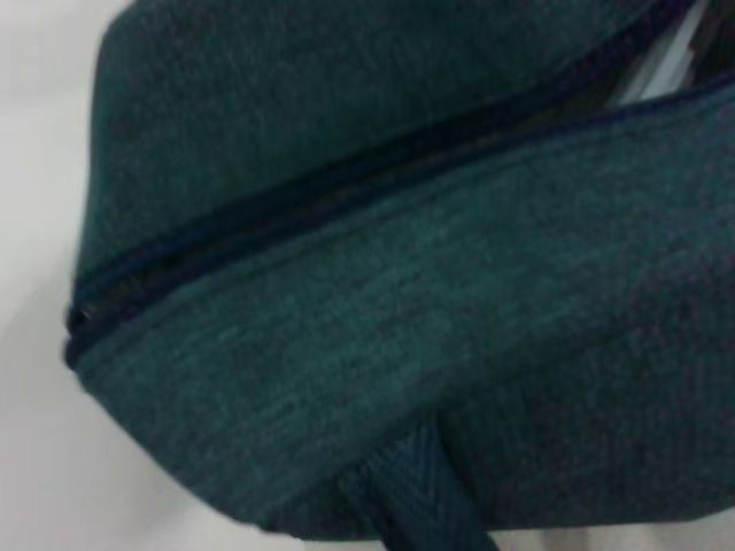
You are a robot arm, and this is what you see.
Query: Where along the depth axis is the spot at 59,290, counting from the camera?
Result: about 0.361 meters
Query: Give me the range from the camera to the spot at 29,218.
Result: about 0.390 meters
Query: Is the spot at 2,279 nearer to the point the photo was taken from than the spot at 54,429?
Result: no
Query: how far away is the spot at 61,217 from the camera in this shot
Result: about 0.388 meters
